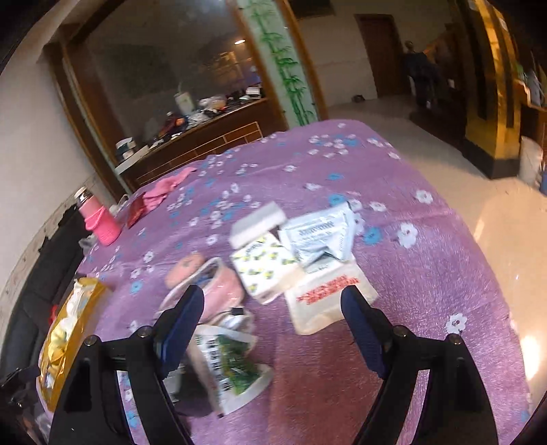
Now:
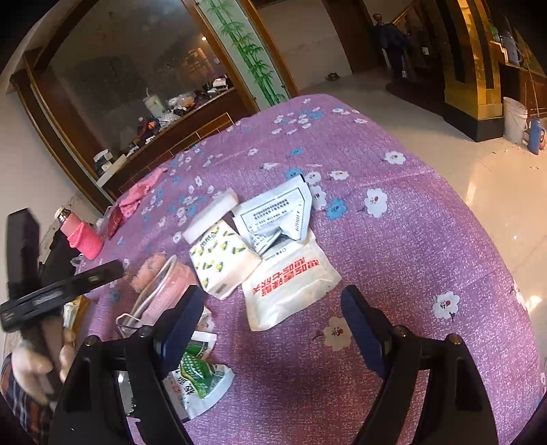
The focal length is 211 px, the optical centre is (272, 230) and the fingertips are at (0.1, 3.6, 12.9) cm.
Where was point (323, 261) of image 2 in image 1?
[362, 279]
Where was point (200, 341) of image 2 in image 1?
[240, 341]
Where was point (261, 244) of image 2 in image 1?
[306, 259]
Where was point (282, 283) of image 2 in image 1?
[327, 295]
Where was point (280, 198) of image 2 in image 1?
[326, 220]
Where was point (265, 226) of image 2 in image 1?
[310, 243]
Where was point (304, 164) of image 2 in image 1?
[345, 190]
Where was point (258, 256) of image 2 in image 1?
[302, 269]
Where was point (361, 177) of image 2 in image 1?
[396, 211]
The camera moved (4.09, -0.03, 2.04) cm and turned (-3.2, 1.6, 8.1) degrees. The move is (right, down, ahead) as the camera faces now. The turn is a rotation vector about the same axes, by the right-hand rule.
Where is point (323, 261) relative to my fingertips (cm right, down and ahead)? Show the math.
Same point in image 1: (362, 279)
Lens distortion: too large to triangulate
Depth by eye ~ 15.2 cm
Right of the camera = (x - centre x) * depth / focal length = (323 - 272) * 15.2 / 211 = 3.7 cm
Down from the camera = (y - centre y) * depth / focal length = (261 - 230) * 15.2 / 211 = 2.2 cm
From the fingertips = (right, down, depth) - fingertips = (3.7, 2.2, 15.2) - (0.1, 3.6, 12.9) = (3.6, -1.4, 2.3) cm
Would the fingertips close on that exact spot? no
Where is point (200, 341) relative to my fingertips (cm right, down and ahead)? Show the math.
Same point in image 1: (240, 341)
Lens distortion: too large to triangulate
Depth by eye ~ 15.1 cm
Right of the camera ~ -6.0 cm
Down from the camera ~ 9.2 cm
From the fingertips = (right, down, depth) - fingertips = (-6.0, 9.2, 15.1) - (0.1, 3.6, 12.9) = (-6.1, 5.6, 2.2) cm
Would the fingertips close on that exact spot? no
